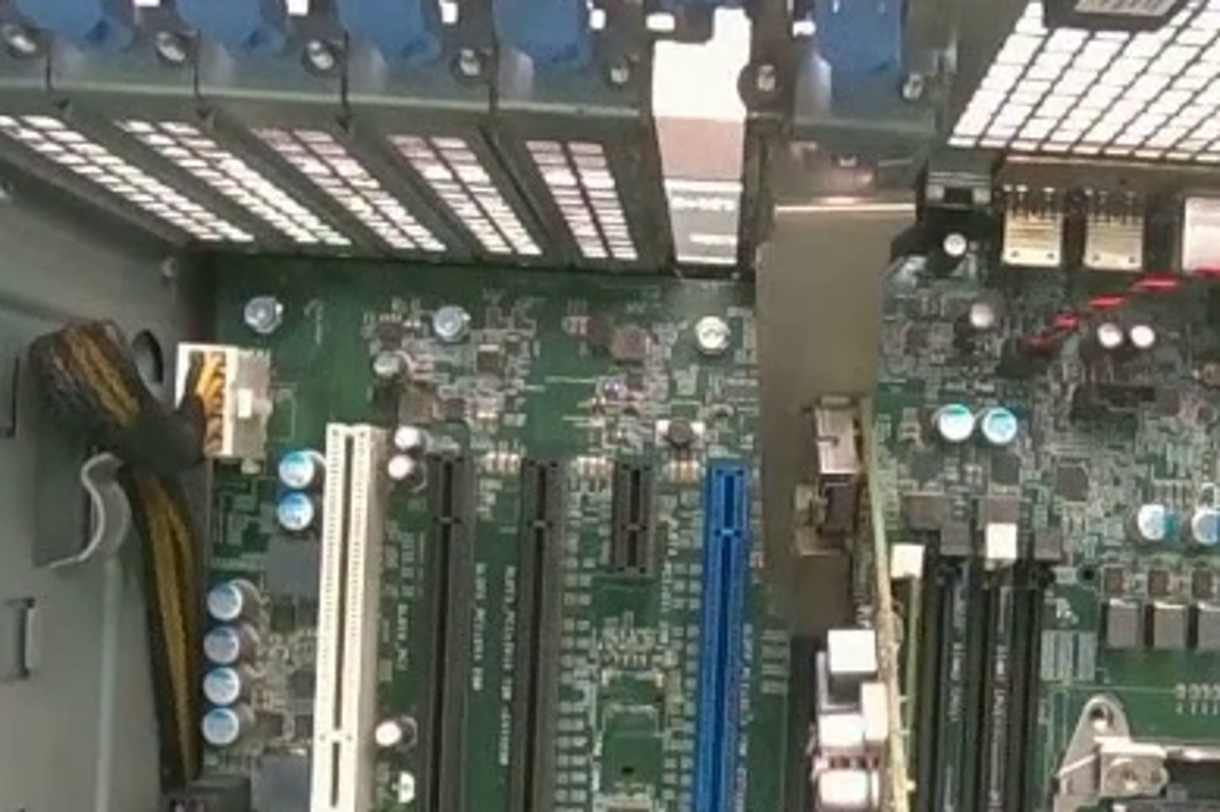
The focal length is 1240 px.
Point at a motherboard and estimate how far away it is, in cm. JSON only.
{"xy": [497, 659], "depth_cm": 27.7}
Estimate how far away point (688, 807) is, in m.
0.279
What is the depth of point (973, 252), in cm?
27.9
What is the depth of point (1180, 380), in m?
0.284
